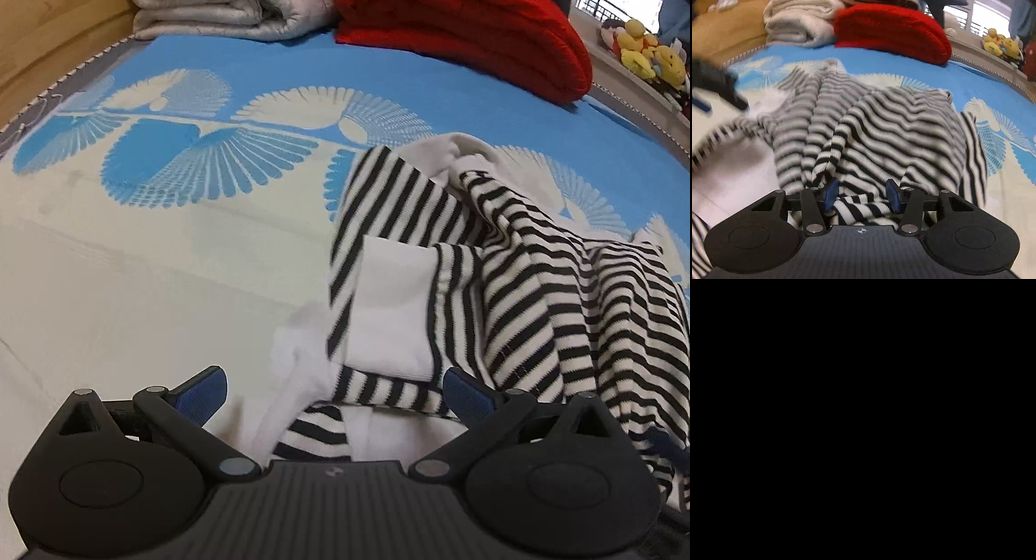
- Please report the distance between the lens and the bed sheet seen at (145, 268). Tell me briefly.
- 245 millimeters from the camera.
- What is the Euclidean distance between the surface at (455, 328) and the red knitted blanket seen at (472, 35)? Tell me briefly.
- roughly 623 millimeters
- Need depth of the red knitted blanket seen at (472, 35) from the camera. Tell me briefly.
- 499 millimeters, roughly.
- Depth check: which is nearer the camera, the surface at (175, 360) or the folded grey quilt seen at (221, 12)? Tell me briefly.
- Looks like the surface at (175, 360).
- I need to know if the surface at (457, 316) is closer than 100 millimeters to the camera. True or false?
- false
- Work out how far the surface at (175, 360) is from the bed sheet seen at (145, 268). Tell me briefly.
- It's about 92 millimeters.
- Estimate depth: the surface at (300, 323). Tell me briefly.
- Around 232 millimeters.
